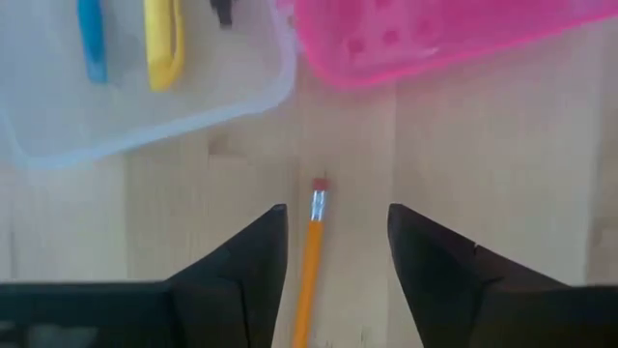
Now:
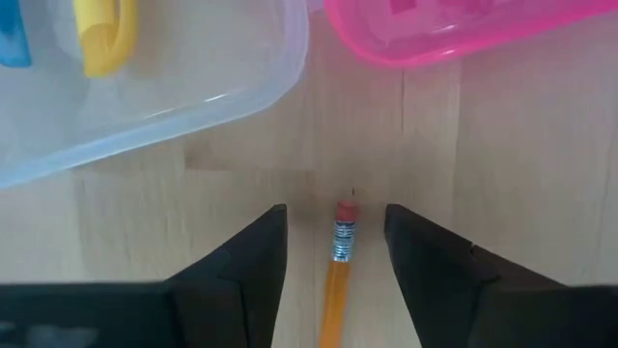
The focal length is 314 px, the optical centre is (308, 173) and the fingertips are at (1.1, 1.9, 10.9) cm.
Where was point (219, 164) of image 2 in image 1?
[234, 151]
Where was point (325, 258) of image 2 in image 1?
[306, 218]
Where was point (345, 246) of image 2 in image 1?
[318, 209]
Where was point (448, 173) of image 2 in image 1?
[389, 161]
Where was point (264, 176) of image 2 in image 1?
[264, 161]
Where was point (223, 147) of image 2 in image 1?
[237, 139]
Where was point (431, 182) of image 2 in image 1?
[377, 167]
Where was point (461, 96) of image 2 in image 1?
[396, 110]
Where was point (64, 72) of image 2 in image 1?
[131, 87]
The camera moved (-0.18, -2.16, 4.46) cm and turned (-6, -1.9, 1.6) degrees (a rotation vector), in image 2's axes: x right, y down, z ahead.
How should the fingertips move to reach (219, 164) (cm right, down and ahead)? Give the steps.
Match in image 1: (234, 151)
Lens distortion: small
Without the rotation = (234, 151) rotated by (6, 1.9, -1.6) degrees = (243, 120)
Parallax in y = 120 - 164 = -44 px
Pixels from centre = 120 - 173 = -53 px
Depth = (focal length * move down - pixels from centre * move ahead) / parallax = (314 * (-2.16) - (-53) * 4.46) / (-44) = (-678.24 - (-236.38)) / (-44) = -441.86 / (-44) = 10.0 cm
Right of the camera = (x - centre x) * depth / focal length = (219 - 308) * 10.0 / 314 = -2.8 cm
Down from the camera = (y - centre y) * depth / focal length = (164 - 173) * 10.0 / 314 = -0.3 cm
From the fingertips = (right, down, depth) - fingertips = (-2.8, -0.3, 10.0) - (1.1, 1.9, 10.9) = (-3.9, -2.2, -0.9) cm
Would the fingertips close on that exact spot? no
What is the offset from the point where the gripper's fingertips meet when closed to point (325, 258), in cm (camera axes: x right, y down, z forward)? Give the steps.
Match in image 1: (306, 218)
Lens distortion: small
Without the rotation = (306, 218) rotated by (6, 1.9, -1.6) degrees = (317, 185)
Parallax in y = 185 - 258 = -73 px
Pixels from centre = 185 - 173 = 12 px
Depth = (focal length * move down - pixels from centre * move ahead) / parallax = (314 * (-2.16) - 12 * 4.46) / (-73) = (-678.24 - 53.52) / (-73) = -731.76 / (-73) = 10.0 cm
Right of the camera = (x - centre x) * depth / focal length = (325 - 308) * 10.0 / 314 = 0.5 cm
Down from the camera = (y - centre y) * depth / focal length = (258 - 173) * 10.0 / 314 = 2.7 cm
From the fingertips = (right, down, depth) - fingertips = (0.5, 2.7, 10.0) - (1.1, 1.9, 10.9) = (-0.6, 0.8, -0.9) cm
Would the fingertips close on that exact spot? yes
